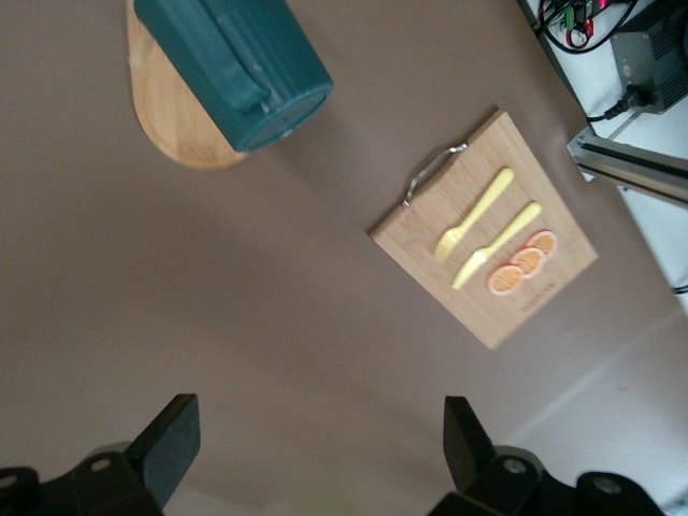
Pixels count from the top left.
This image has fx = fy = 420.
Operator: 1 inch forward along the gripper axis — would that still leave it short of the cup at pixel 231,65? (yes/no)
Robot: yes
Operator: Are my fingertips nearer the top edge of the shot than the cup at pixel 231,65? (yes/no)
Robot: no
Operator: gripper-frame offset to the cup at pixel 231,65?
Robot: left 4.9 centimeters, up 15.8 centimeters and forward 6.1 centimeters
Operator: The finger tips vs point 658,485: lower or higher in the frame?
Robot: higher
